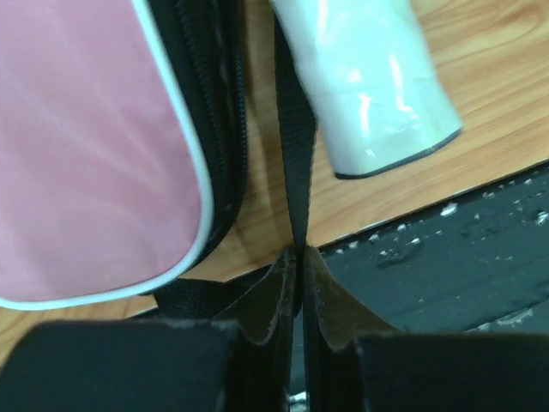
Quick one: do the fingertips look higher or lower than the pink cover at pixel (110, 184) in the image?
lower
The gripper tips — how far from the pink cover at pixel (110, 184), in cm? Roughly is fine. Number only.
7
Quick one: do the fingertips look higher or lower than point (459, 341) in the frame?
higher
